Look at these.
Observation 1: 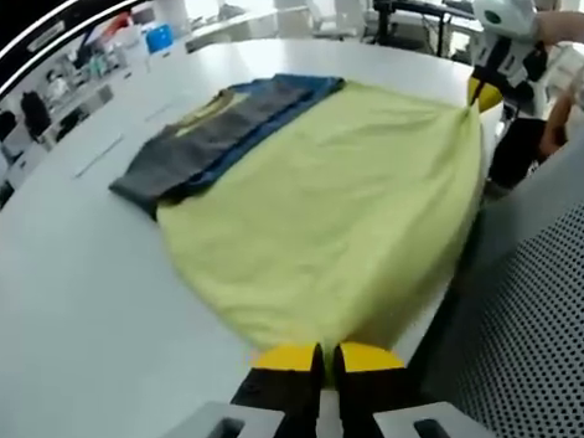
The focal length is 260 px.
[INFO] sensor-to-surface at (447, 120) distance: 24.5 centimetres.
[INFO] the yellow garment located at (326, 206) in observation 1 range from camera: 21.0 centimetres.
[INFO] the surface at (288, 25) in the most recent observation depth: 275.2 centimetres.
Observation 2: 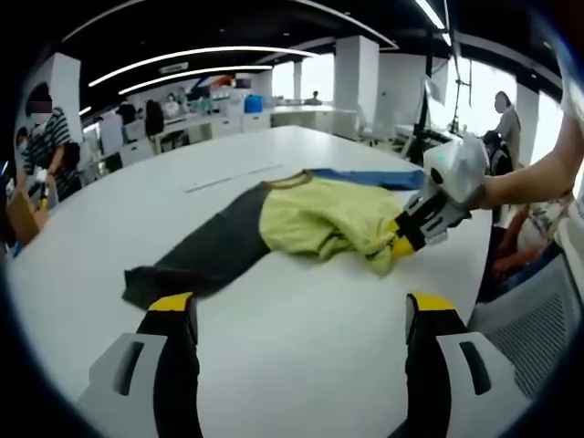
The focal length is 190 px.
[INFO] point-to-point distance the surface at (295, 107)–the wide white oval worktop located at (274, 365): 352.4 centimetres.
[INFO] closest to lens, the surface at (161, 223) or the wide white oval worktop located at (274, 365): The wide white oval worktop located at (274, 365).
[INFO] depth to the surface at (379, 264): 24.3 centimetres.
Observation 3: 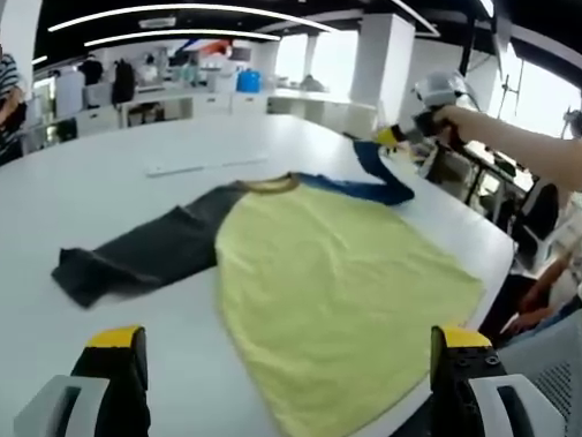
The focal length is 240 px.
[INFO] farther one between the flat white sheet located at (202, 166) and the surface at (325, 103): The surface at (325, 103).
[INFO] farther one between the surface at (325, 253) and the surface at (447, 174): The surface at (447, 174).
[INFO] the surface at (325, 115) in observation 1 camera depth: 31.4 centimetres.
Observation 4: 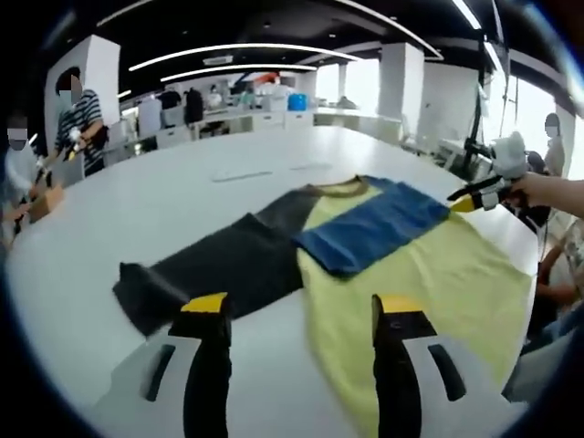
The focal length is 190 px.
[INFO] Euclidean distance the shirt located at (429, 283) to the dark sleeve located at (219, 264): 25.1 centimetres.
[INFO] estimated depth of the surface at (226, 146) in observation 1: 29.5 centimetres.
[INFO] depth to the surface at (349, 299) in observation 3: 26.7 centimetres.
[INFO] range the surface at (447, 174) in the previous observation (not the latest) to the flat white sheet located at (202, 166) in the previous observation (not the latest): 240.6 centimetres.
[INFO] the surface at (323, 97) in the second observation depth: 470.6 centimetres.
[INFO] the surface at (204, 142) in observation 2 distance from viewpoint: 85.3 centimetres.
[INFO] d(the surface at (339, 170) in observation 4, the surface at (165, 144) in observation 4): 207.6 centimetres.
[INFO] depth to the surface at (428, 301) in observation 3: 27.1 centimetres.
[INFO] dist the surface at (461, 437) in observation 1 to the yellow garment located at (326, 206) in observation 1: 18.5 centimetres.
